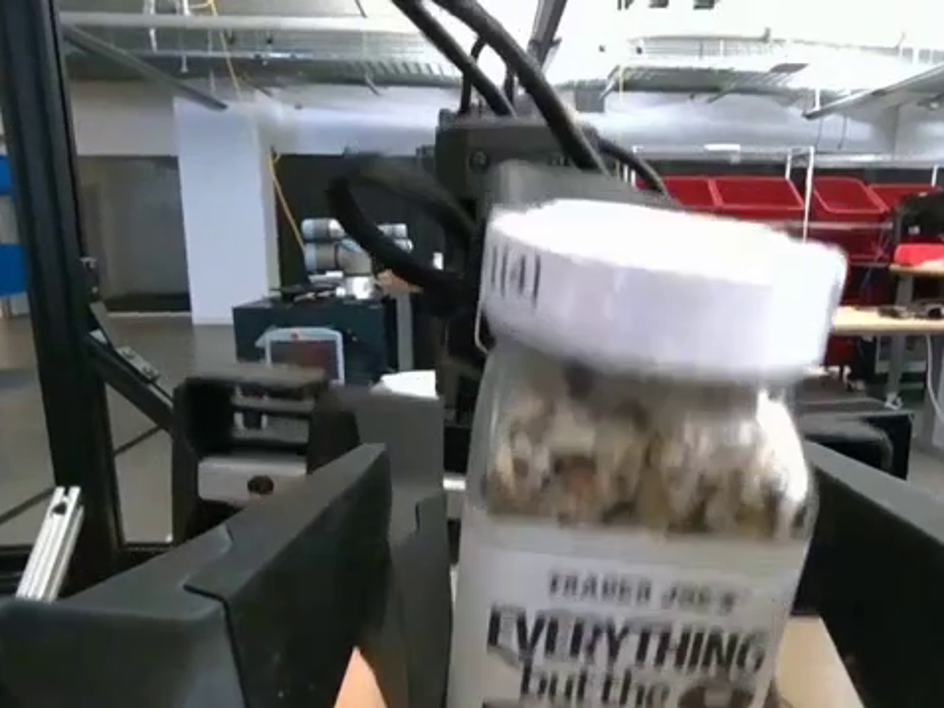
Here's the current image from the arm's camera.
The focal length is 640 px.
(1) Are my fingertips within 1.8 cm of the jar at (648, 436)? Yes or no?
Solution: No
